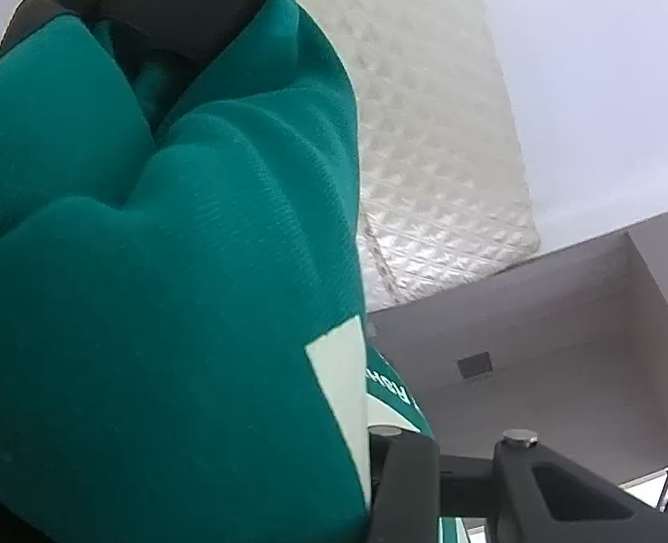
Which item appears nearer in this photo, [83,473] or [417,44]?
[83,473]

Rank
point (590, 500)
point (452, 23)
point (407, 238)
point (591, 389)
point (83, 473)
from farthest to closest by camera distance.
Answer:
point (591, 389) > point (407, 238) > point (452, 23) > point (590, 500) > point (83, 473)

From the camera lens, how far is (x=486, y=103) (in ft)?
3.767

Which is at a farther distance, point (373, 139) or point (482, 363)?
point (482, 363)

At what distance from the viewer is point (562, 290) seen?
1525 mm

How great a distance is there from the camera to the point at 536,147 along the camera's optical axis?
129.2 centimetres

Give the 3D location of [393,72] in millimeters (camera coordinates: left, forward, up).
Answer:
(-115, 1067, 351)

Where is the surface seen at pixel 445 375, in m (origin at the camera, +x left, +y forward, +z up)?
(-0.321, 1.724, -0.291)

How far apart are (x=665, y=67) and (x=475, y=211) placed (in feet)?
1.849

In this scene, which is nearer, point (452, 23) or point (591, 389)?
point (452, 23)

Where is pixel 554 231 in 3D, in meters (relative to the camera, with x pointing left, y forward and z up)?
(-0.549, 1.460, 0.095)

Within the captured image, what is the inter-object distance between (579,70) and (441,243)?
0.483 m

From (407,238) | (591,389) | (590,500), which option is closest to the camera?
(590,500)

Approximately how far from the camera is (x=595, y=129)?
1.278m

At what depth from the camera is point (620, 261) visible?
1.469 m

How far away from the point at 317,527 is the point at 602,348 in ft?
5.766

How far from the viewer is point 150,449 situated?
0.224 feet

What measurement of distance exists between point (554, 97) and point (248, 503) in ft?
4.268

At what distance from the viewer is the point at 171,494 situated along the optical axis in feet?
0.226

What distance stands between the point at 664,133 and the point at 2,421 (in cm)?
152.1

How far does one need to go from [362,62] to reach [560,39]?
43.3 cm

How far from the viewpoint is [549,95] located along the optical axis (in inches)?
47.63

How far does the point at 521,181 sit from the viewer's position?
50.48 inches
